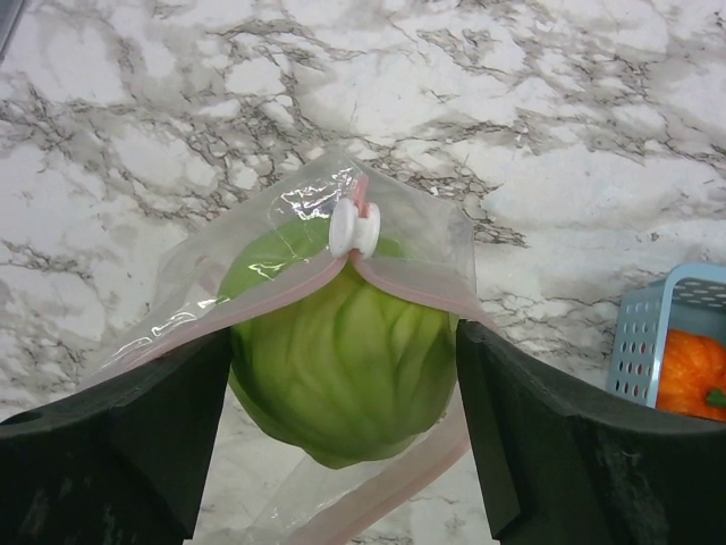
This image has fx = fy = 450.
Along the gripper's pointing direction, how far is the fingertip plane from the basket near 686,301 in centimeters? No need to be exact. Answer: 12 cm
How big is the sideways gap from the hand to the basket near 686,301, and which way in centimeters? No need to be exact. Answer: 25 cm to the right
